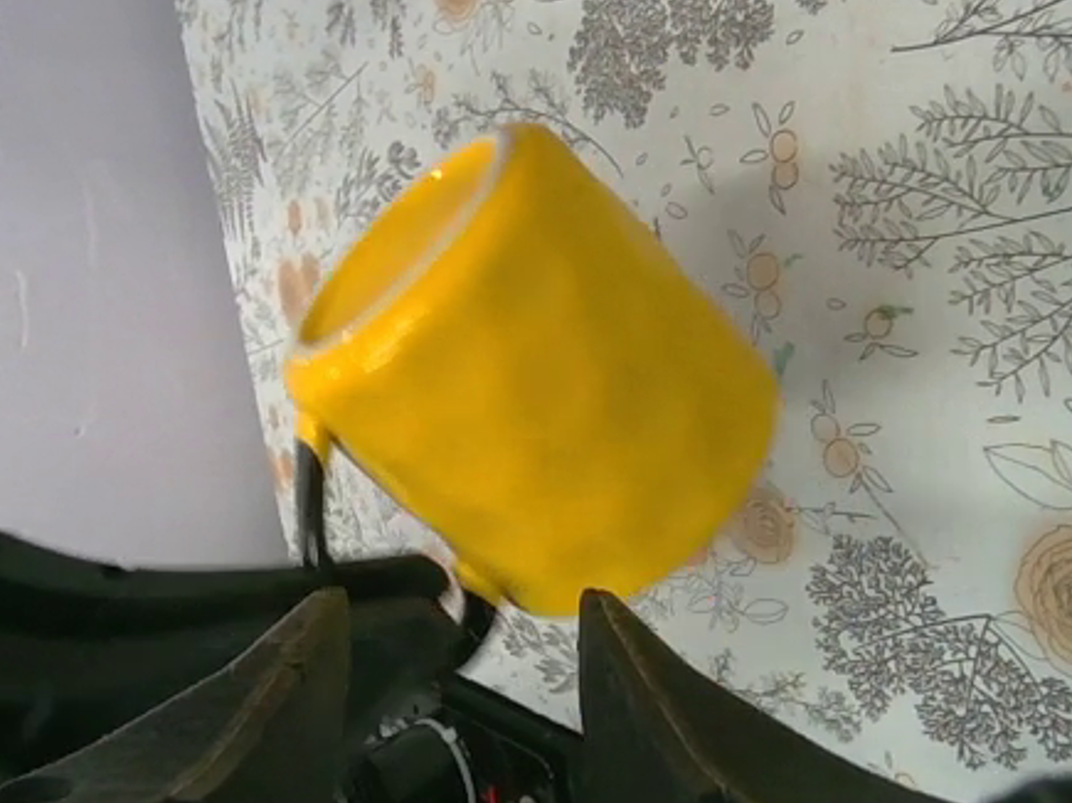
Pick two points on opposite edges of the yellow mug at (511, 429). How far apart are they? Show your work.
Physical size ≈ 10.6 cm
Edges: (344, 262), (659, 577)
Size in pixels = √((659 - 344)² + (577 - 262)²) = 445 px
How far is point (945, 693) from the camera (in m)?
0.272
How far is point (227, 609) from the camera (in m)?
0.224
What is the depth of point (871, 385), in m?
0.269
